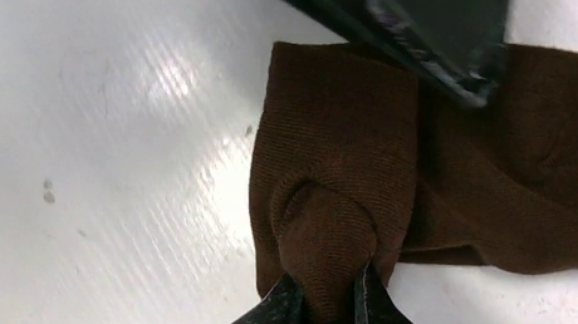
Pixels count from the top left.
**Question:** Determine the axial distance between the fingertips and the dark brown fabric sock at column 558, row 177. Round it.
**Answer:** The dark brown fabric sock at column 558, row 177 is 3 centimeters ahead.

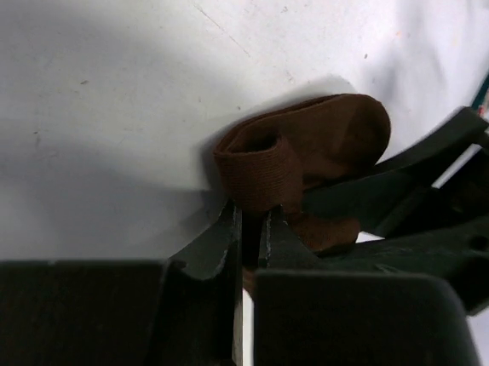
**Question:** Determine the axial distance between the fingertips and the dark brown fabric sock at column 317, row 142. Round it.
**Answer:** The dark brown fabric sock at column 317, row 142 is 4 centimeters ahead.

